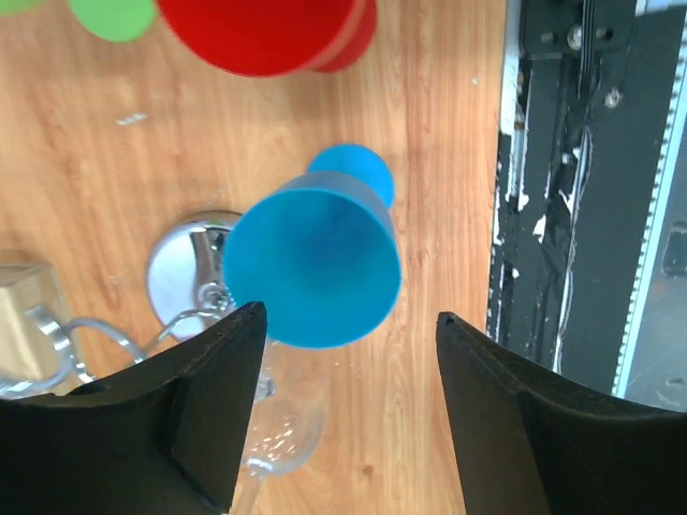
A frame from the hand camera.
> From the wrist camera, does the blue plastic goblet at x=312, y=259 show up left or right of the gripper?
left
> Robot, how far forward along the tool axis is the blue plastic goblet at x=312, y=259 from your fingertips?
8.0 cm
